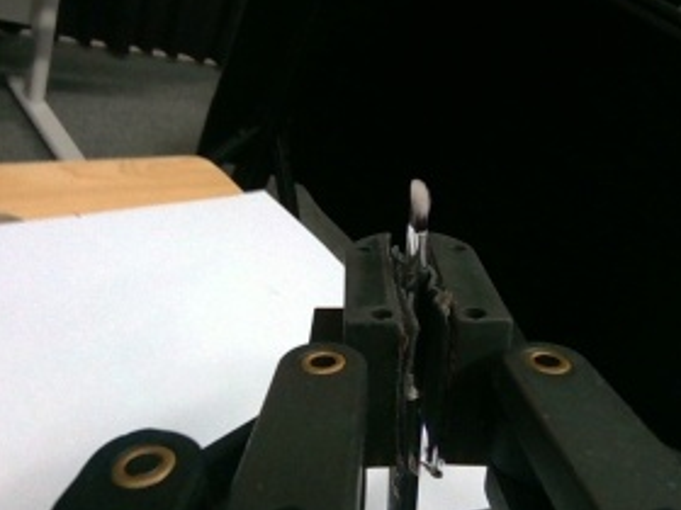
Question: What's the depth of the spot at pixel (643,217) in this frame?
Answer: 94.9 cm

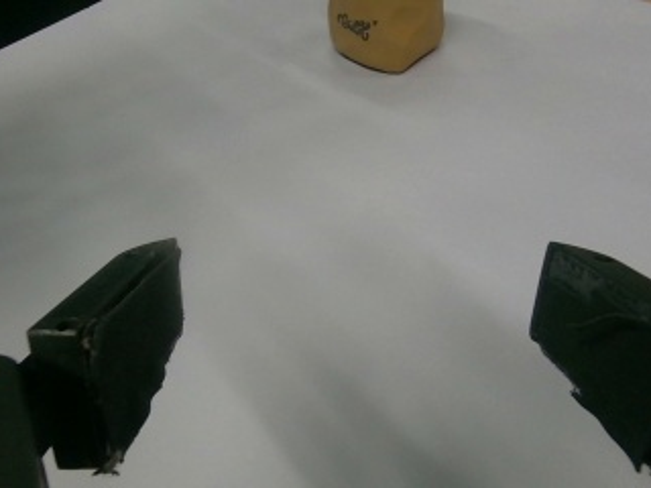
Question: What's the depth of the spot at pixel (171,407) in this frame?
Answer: 19.6 cm

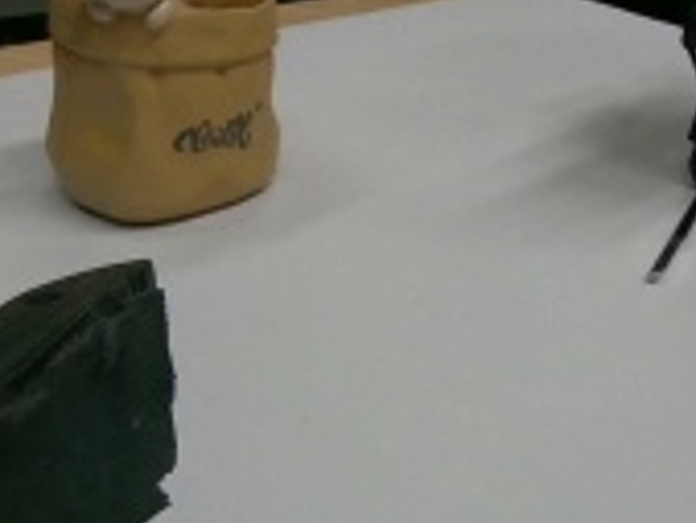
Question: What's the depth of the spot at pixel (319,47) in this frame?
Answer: 55.3 cm

